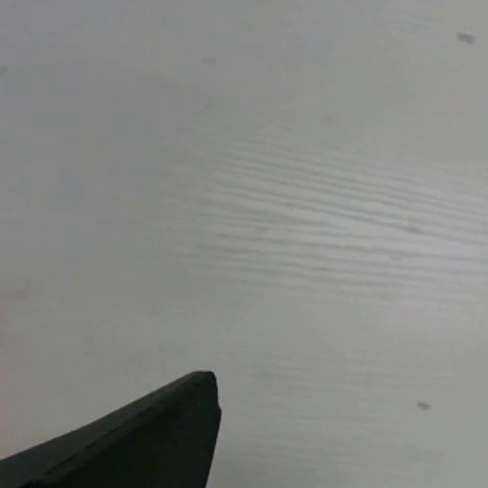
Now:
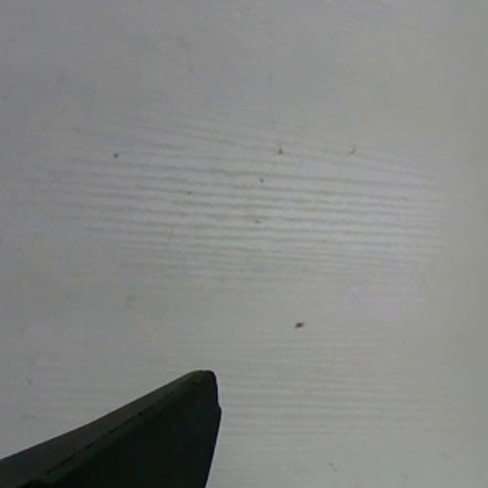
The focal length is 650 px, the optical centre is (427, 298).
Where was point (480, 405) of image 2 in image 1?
out of view
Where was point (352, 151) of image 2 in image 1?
[484, 227]
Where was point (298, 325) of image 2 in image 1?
[420, 403]
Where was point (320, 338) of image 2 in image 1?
[441, 418]
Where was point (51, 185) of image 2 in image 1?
[195, 257]
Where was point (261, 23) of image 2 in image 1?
[401, 97]
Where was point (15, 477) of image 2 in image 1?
on the gripper
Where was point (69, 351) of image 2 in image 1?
hidden
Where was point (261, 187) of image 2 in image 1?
[392, 262]
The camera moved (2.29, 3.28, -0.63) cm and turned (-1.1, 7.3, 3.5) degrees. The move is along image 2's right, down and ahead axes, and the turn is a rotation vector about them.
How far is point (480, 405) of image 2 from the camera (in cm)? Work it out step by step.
In image 1: out of view, so can't triangulate
Estimated depth ≈ 35.0 cm
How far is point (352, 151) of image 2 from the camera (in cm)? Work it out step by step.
In image 1: (484, 227)
Lens distortion: small
With the camera's turn undone = (484, 227) rotated by (1.1, -7.3, -3.5) degrees = (396, 214)
Parallax in y = 214 - 151 = 63 px
Pixels from centre = 214 - 298 = -84 px
Depth = (focal length * move down - pixels from centre * move ahead) / parallax = (650 * 3.28 - (-84) * (-0.63)) / 63 = (2132 - 52.92) / 63 = 2079.08 / 63 = 33.0 cm
